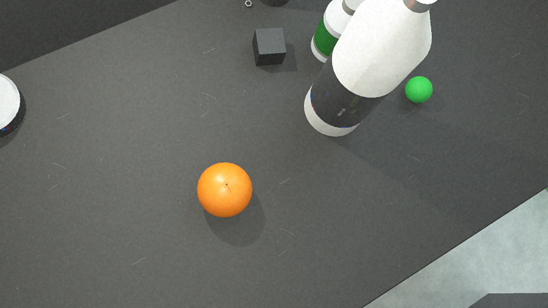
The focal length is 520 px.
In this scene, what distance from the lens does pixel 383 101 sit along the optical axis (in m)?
0.782

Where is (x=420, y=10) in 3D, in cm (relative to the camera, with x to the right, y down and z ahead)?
(13.5, -13.2, 47.7)

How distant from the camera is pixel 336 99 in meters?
0.642

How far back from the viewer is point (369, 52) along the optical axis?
1.730 feet

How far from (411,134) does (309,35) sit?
0.703 ft

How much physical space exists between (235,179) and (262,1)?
0.987 feet

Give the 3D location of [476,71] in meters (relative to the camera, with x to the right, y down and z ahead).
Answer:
(0.320, -0.131, 0.822)

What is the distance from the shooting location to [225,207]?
646 millimetres

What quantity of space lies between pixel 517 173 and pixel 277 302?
41.4 cm

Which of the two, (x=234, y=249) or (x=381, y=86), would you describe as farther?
(x=234, y=249)

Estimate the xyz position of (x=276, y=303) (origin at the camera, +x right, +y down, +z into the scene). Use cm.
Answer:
(0.3, 19.6, 68.0)

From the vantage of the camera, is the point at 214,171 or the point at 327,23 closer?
the point at 214,171

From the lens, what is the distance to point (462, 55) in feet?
2.709

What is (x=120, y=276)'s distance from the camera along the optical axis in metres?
0.658

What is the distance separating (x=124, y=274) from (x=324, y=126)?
33.0 centimetres

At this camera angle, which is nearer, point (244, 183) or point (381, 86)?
point (381, 86)

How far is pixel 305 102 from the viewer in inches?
29.55

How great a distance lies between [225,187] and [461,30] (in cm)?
47.7

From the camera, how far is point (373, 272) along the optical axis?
0.711 meters

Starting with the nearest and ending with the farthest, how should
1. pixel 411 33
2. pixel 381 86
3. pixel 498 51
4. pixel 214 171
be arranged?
1. pixel 411 33
2. pixel 381 86
3. pixel 214 171
4. pixel 498 51

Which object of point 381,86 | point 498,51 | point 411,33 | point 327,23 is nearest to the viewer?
point 411,33

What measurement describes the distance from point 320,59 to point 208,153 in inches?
8.75

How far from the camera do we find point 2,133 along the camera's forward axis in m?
0.665
